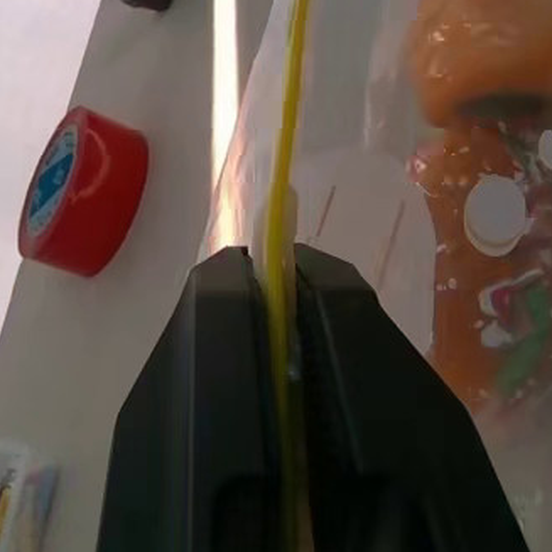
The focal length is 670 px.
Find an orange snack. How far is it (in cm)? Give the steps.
Position in the image: (483, 176)
Edges: (482, 126), (501, 412)
Apparent size = √((501 − 482)² + (412 − 126)²) = 287 px
Physical size ≈ 7.2 cm
Depth = focal length × physical size / apparent size = 670 × 7.2 / 287 = 16.8 cm
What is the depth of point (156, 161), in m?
0.440
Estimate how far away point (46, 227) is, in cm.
44.2
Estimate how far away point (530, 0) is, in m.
0.160
